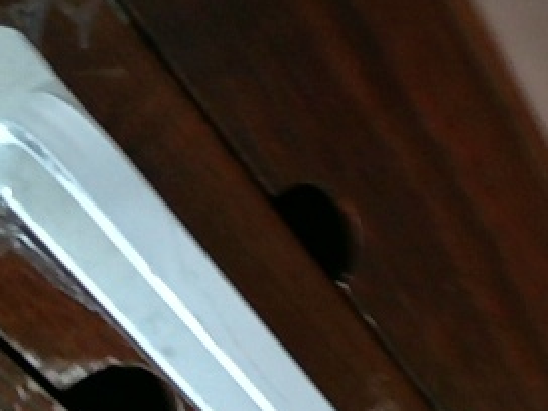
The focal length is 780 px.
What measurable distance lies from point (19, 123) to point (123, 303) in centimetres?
5.5

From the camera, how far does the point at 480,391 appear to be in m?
0.32

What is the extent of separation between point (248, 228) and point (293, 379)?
5.1cm

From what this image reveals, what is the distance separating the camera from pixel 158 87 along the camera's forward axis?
24.2 centimetres

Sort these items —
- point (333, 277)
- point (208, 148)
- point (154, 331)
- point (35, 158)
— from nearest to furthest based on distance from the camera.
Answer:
1. point (35, 158)
2. point (154, 331)
3. point (208, 148)
4. point (333, 277)

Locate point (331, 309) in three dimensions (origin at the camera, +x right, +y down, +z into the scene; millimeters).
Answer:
(21, 37, 281)

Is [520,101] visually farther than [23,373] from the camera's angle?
Yes

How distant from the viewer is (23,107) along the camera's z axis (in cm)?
21.0

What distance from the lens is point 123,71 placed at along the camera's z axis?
23.5 cm

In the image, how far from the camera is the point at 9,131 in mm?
209

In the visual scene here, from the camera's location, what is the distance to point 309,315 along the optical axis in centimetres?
27.5

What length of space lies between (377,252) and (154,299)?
3.85 inches

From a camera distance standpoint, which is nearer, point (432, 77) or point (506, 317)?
point (432, 77)

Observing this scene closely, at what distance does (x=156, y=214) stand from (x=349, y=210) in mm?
88

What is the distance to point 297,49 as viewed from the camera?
0.27 metres

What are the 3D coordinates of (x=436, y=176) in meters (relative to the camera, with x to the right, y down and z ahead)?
(0.065, -0.012, 0.310)

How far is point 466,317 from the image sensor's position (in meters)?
0.32
